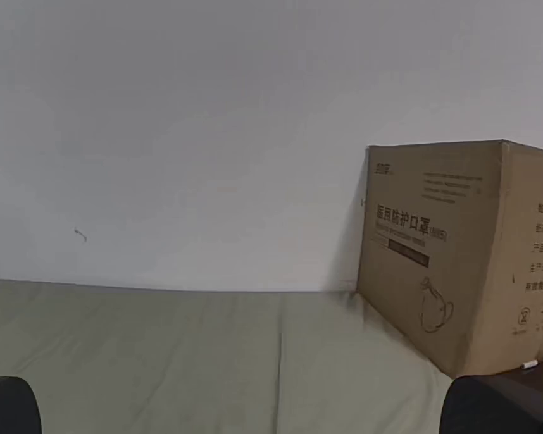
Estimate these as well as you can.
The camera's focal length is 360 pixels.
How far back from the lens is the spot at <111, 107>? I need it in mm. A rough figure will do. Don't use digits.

Nine hundred ninety millimetres.

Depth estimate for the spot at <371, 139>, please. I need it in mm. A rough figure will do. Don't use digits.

One thousand one hundred fifty-one millimetres.

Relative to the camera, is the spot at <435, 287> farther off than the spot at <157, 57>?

No.

